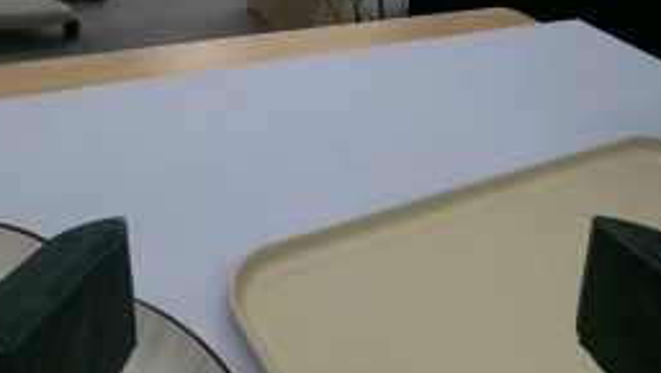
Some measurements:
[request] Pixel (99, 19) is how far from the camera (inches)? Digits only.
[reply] 71.7
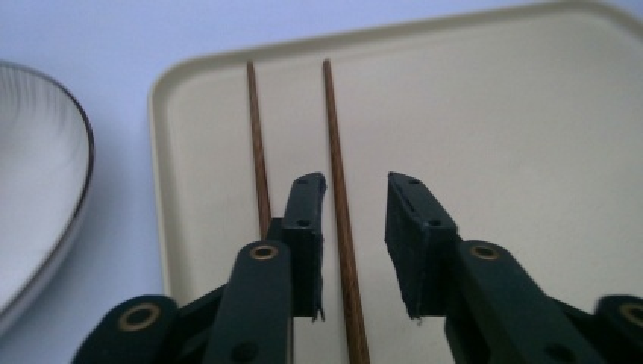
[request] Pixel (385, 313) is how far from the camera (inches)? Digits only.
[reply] 5.4
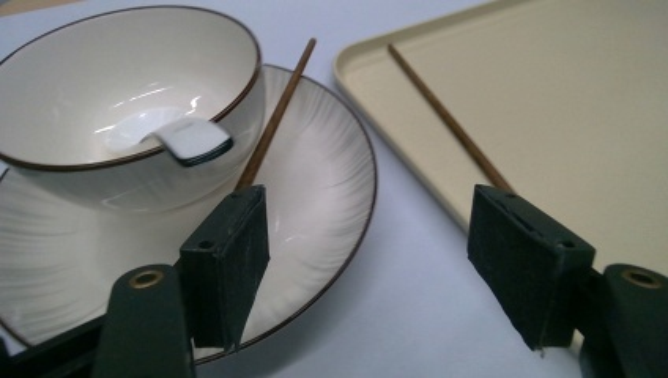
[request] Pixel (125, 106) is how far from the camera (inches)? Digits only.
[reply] 7.3
